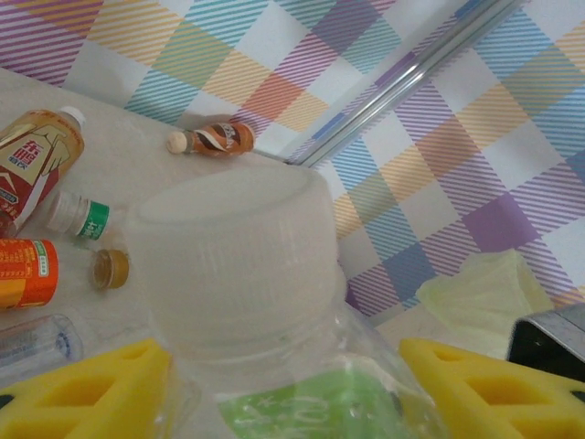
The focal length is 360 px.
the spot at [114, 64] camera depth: 48.7 centimeters
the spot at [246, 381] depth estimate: 7.3 centimeters
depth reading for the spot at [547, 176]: 56.8 centimeters
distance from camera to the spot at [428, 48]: 67.5 centimeters
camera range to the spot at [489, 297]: 38.1 centimeters
